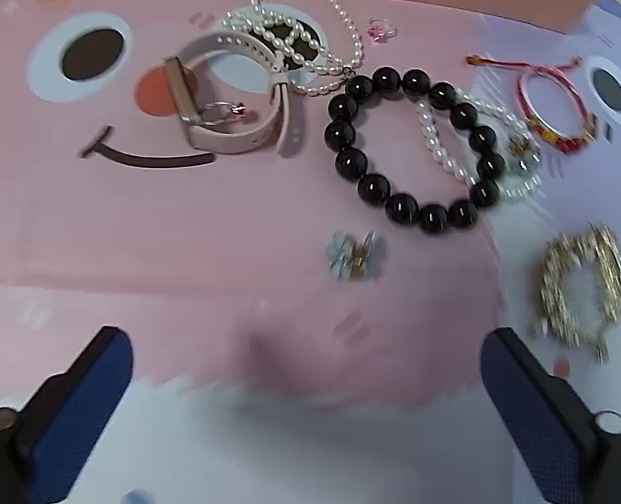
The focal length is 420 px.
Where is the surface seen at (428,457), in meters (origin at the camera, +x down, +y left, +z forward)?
(0.094, -0.053, 0.171)

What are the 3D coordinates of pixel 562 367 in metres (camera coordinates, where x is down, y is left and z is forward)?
(0.063, -0.132, 0.187)

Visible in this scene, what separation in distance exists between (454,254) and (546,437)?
0.127 m

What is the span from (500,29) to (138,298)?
27.8cm

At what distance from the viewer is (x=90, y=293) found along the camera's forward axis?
0.558 feet

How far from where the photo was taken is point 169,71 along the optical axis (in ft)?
0.569

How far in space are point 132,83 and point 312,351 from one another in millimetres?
163

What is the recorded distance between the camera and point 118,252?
176mm

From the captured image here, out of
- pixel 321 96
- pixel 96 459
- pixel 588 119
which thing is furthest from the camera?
pixel 588 119

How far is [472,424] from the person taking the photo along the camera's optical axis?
0.176 metres

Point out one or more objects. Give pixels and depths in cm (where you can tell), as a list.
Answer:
- white pearl bracelet (437, 148)
- red cord bracelet (554, 113)
- gold hair comb (582, 280): 20.0 cm
- small flower clip (356, 256): 18.8 cm
- cartoon-print table (181, 229): 18.2 cm
- pink watch (229, 102): 19.9 cm

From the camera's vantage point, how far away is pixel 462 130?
0.202m

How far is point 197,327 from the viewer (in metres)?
0.173

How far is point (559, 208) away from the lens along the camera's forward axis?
0.209 meters

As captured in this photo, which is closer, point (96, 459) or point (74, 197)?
point (96, 459)

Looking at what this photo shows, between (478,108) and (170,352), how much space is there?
202 millimetres

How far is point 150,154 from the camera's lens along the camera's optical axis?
189mm

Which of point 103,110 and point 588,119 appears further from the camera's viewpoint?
point 588,119
